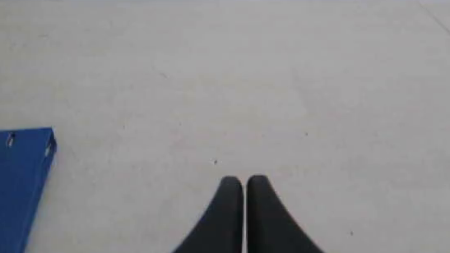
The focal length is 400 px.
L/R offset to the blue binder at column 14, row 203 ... Left: 17.8 centimetres.
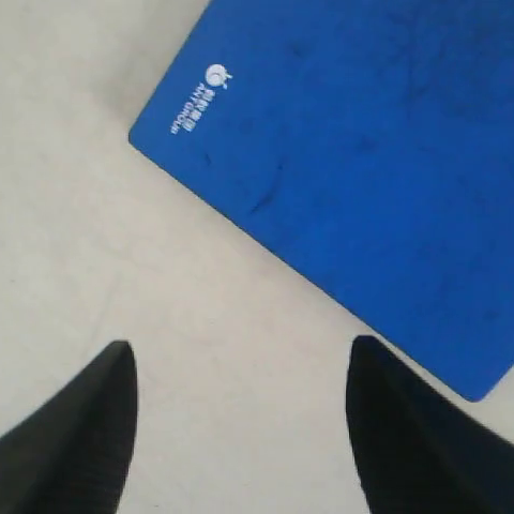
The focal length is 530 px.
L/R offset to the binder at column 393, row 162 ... Right: 6.4 centimetres.
